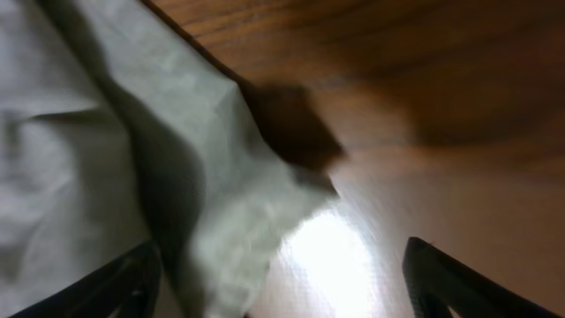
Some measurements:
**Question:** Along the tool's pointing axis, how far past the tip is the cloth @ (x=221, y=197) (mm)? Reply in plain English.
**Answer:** The fingertips would draw even with the cloth @ (x=221, y=197) after a forward move of 57 millimetres.

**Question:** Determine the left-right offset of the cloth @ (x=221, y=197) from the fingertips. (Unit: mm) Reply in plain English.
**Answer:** To line the gripper up with the cloth @ (x=221, y=197), it needs to move 31 millimetres left.

